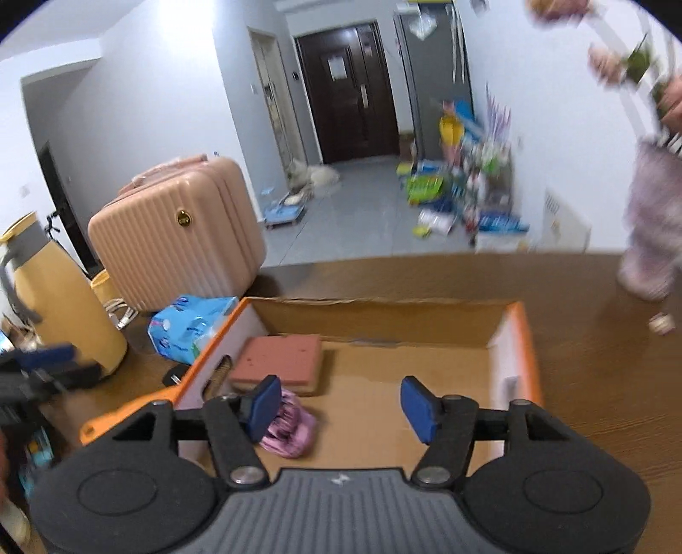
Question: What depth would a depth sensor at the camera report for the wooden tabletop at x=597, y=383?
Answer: Around 26 cm.

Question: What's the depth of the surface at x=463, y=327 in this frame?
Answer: Roughly 33 cm.

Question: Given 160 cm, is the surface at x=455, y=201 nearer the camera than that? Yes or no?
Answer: no

